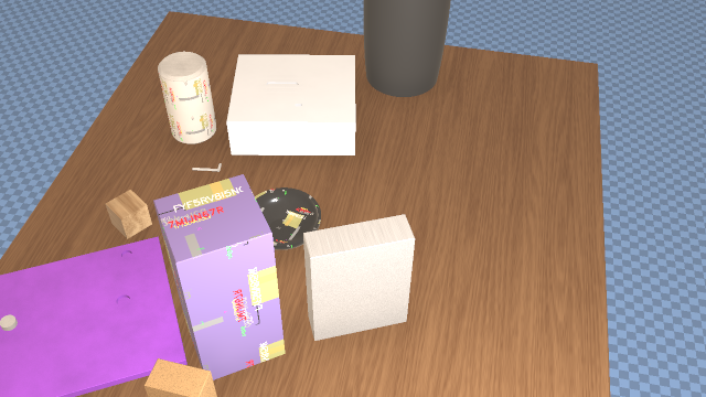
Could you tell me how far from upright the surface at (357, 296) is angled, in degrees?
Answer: 0 deg
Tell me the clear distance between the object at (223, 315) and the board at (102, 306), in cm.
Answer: 1 centimetre
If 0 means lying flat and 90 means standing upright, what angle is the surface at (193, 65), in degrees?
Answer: 1 deg
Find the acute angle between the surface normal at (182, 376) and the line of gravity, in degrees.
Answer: 0 deg
